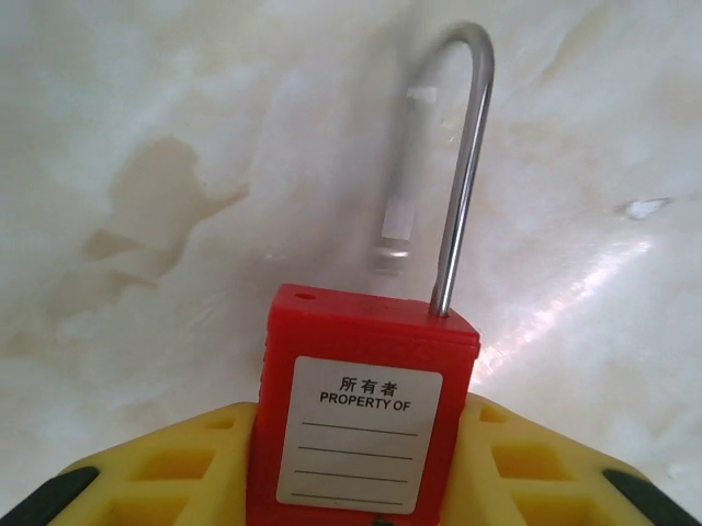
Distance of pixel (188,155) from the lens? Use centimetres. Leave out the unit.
10.8
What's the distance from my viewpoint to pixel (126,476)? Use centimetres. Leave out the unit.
6.2
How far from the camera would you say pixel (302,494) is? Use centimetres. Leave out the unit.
8.0
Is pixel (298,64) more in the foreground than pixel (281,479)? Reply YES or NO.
NO
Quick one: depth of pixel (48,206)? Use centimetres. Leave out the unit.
10.9
